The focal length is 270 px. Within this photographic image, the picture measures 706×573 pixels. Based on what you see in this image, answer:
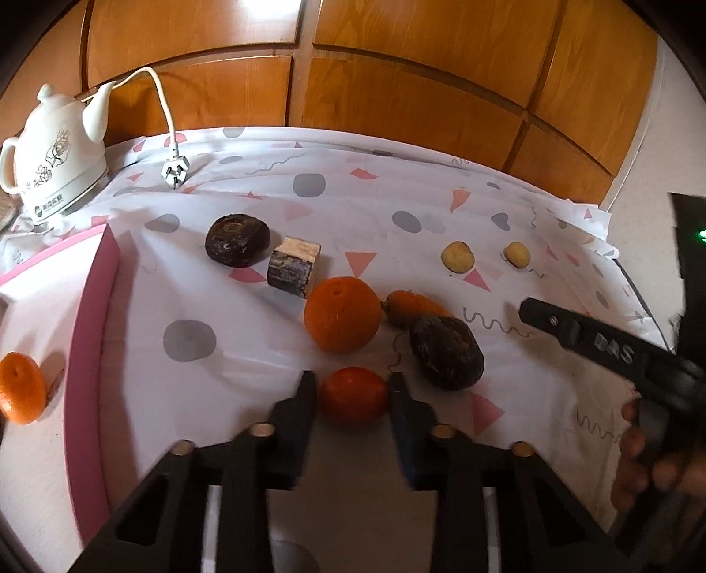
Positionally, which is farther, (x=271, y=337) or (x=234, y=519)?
(x=271, y=337)

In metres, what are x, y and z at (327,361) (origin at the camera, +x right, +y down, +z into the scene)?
(-0.012, 0.028, 0.138)

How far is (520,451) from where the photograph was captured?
62 millimetres

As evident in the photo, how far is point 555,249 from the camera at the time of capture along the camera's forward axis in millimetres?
299

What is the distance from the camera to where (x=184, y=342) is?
124mm

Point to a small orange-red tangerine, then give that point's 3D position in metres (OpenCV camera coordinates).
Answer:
[353, 397], at (0.001, 0.036, 0.105)

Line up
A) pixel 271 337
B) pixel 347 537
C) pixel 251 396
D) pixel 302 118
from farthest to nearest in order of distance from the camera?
pixel 302 118
pixel 271 337
pixel 251 396
pixel 347 537

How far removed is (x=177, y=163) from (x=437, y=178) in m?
0.334

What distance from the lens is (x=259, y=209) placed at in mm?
213

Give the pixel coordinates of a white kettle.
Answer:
(55,154)

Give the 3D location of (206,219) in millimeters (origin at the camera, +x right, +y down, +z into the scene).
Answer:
(-117, -71, 189)

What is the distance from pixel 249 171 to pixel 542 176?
1.773 feet

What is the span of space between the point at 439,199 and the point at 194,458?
0.979 feet

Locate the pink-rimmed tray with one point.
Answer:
(86,335)

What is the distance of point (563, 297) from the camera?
23.2 centimetres

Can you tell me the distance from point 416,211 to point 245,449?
26.1cm

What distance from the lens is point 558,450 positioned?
0.391 ft

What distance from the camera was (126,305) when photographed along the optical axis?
5.04 inches

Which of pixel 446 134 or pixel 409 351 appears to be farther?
pixel 446 134

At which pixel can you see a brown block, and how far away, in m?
(294, 267), 0.144 m

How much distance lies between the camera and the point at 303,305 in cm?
15.9

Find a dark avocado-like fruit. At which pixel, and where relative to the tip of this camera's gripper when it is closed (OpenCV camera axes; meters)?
(446, 353), offset (0.047, -0.012, -0.004)

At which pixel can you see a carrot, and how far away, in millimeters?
(415, 306), 157 millimeters
